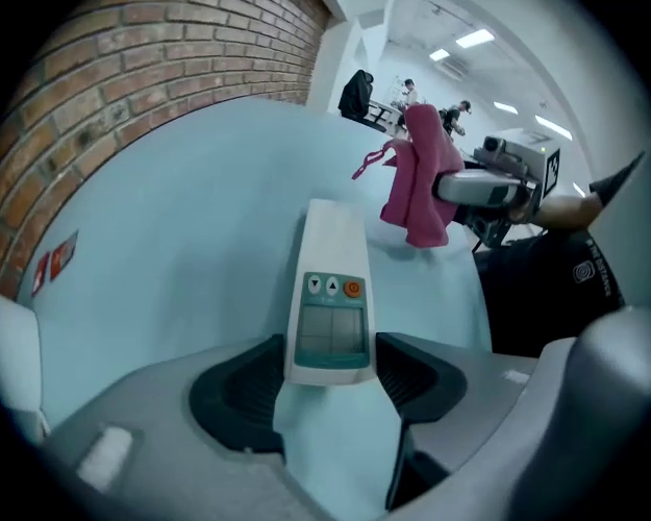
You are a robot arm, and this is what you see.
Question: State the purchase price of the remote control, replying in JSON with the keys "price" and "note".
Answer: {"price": null, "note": "The price can't be told from the photo."}

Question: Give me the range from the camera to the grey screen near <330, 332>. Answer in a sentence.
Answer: The image puts the grey screen near <330, 332> at a depth of 8.5 centimetres.

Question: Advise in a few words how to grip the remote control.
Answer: Hold its sides gently, avoiding the buttons.

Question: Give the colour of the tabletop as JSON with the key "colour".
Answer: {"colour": "light blue"}

